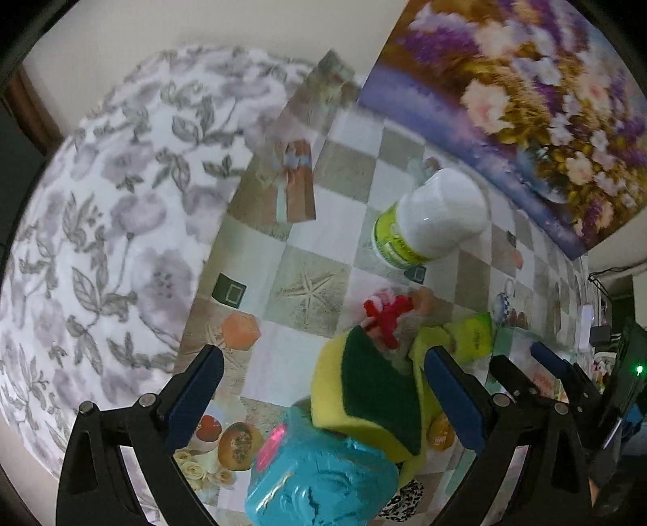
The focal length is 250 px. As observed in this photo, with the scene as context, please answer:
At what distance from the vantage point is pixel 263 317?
0.190 metres

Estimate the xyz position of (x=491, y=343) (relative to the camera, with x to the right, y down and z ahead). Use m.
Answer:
(0.182, 0.071, 0.217)

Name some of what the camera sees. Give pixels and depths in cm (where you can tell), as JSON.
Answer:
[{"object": "yellow-and-green sponge", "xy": [364, 392], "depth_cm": 13.9}, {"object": "red-and-white knitted toy", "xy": [384, 316], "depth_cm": 19.4}, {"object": "floral cloth", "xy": [101, 211]}]

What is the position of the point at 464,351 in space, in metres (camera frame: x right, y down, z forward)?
(0.137, 0.071, 0.205)

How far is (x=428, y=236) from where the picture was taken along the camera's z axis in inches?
6.16

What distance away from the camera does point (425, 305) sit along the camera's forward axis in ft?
0.754

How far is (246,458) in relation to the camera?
6.44 inches

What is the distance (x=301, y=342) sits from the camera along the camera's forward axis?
0.641 ft

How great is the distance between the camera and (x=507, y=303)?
262 mm

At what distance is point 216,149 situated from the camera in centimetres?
20.9

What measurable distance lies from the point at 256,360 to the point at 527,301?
0.368 metres

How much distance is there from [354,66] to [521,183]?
31.9 cm

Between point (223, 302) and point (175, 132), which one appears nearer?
point (223, 302)

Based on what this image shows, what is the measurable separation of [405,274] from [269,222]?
0.442ft

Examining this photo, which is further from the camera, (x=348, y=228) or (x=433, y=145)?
(x=433, y=145)

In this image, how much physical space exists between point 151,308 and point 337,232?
0.578 ft

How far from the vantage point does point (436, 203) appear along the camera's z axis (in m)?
0.136

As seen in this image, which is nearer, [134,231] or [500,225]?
[134,231]
